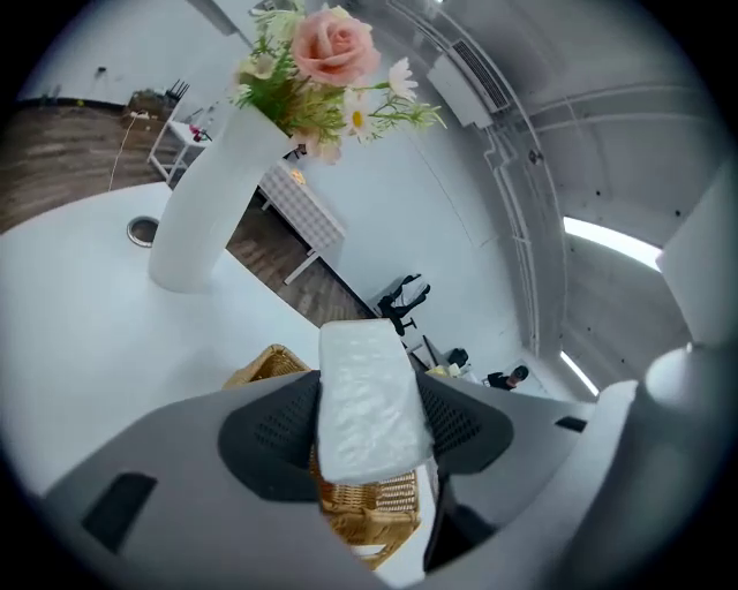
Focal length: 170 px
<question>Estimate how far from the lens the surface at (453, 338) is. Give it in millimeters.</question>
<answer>3507mm</answer>
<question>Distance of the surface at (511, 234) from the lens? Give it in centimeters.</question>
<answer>254.7cm</answer>
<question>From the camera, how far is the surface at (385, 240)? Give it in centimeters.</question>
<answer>250.5cm</answer>
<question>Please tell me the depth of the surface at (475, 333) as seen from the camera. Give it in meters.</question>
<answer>3.514m</answer>
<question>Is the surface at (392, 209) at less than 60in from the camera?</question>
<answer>no</answer>
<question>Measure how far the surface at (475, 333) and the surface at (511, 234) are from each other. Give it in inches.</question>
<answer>87.1in</answer>
